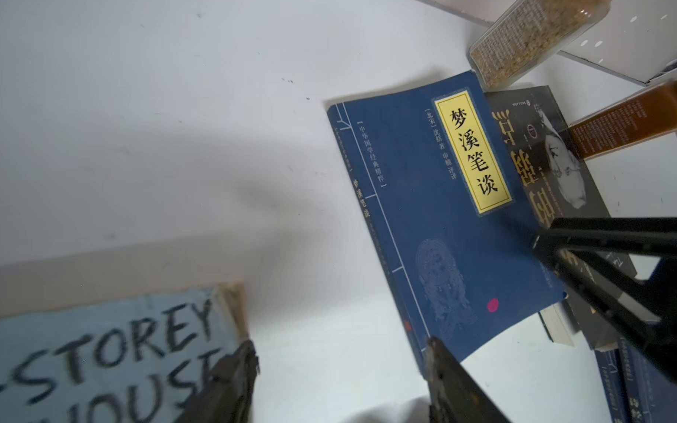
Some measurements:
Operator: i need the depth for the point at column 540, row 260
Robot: 18.0 centimetres
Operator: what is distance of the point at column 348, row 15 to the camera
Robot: 21.6 centimetres
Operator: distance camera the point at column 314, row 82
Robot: 18.8 centimetres
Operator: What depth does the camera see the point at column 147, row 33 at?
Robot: 15.3 centimetres
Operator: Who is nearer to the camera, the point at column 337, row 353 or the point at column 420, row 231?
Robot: The point at column 337, row 353
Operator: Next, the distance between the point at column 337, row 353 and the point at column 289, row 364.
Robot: 2.9 centimetres
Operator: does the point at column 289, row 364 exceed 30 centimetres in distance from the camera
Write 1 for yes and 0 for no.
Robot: 0
